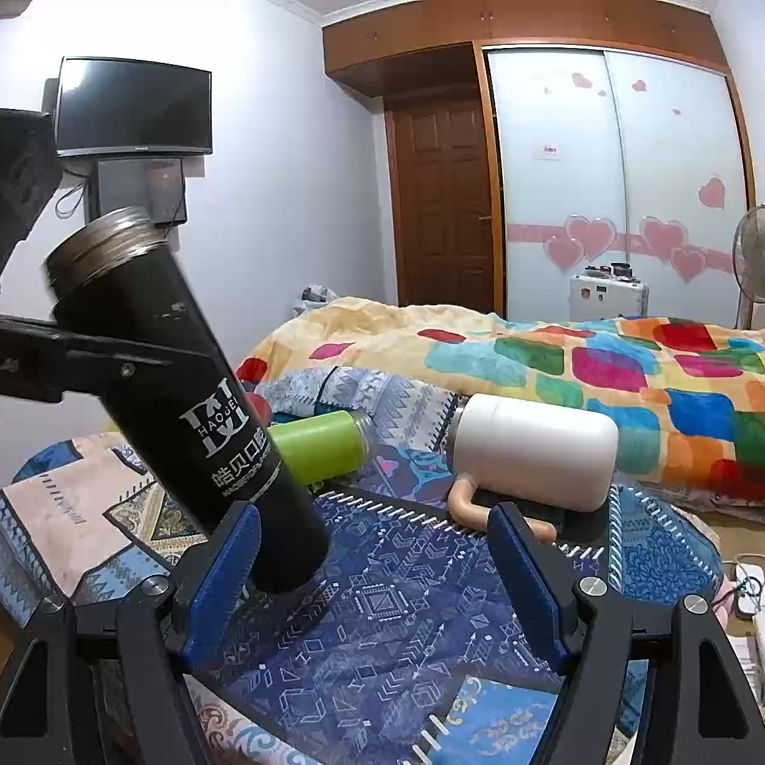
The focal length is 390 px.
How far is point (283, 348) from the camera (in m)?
0.895
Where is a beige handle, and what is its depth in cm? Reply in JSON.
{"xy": [472, 508], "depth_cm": 29.3}
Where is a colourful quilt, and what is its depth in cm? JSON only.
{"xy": [601, 374], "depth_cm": 65.1}
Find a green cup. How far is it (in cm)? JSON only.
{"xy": [321, 446], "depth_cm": 35.0}
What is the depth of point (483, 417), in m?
0.307
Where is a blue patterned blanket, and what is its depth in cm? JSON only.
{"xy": [420, 630], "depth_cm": 20.9}
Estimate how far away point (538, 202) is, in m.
1.730
